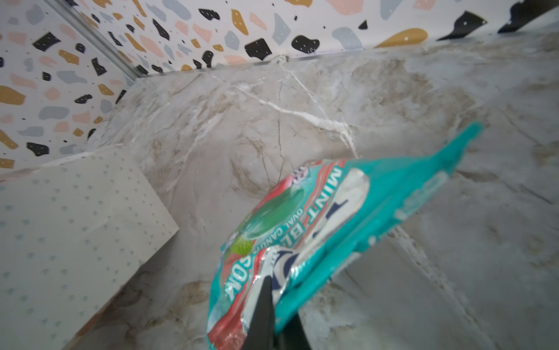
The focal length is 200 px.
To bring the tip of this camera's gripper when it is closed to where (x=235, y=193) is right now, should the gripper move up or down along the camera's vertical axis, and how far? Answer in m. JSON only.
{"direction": "up", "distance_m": 0.028}

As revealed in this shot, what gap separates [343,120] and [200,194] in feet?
0.645

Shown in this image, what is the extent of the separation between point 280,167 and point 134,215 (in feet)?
0.519

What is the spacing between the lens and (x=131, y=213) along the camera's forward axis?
0.198 metres

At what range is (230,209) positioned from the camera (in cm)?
22.6

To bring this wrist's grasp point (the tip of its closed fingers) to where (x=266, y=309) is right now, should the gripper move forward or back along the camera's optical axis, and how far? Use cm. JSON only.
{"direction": "back", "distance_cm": 2.3}

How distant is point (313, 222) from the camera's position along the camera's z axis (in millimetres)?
98

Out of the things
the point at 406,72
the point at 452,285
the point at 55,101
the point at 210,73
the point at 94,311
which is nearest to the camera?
the point at 452,285

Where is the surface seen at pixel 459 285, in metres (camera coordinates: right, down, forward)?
(0.114, 0.065, 0.121)

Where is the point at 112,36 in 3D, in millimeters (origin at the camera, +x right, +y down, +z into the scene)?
(-458, -362, 551)

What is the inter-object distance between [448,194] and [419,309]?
0.261ft

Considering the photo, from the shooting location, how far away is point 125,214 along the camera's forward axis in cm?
19.3

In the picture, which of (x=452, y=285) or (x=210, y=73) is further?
(x=210, y=73)

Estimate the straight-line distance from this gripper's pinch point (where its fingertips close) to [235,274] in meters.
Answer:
0.026

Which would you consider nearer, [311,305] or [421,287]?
[421,287]

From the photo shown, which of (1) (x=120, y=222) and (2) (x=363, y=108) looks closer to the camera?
(1) (x=120, y=222)

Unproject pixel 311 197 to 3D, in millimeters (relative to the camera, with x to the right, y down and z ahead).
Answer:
(20, 13, 110)

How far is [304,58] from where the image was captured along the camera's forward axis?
1.037 ft

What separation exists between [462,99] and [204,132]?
0.319 metres

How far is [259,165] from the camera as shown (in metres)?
0.239

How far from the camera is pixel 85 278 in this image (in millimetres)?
158

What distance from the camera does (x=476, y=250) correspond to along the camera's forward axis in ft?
0.411

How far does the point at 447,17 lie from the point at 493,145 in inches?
6.38

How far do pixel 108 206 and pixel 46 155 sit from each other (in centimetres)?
61.7

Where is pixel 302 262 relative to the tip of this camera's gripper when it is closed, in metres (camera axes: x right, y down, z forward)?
(0.013, -0.015, -0.010)

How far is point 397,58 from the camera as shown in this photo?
22.7cm

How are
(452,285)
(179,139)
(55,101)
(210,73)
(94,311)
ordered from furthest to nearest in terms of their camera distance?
(55,101), (210,73), (179,139), (94,311), (452,285)
